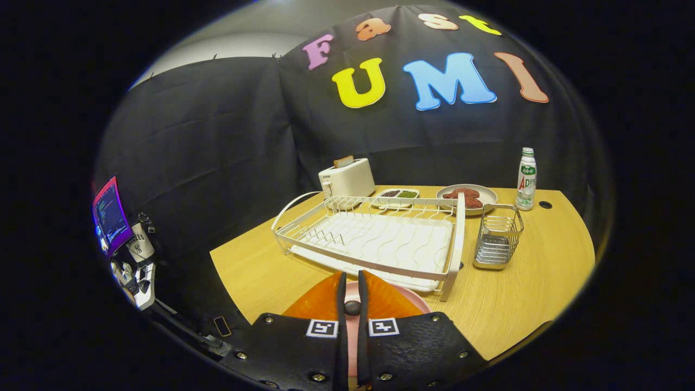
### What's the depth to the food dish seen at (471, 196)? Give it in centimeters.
49.4

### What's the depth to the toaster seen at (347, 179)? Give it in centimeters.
62.1

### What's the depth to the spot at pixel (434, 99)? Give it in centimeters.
55.3

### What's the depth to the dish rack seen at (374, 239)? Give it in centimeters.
39.3

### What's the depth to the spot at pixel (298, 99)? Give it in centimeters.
91.1

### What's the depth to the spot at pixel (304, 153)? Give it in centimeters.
107.1

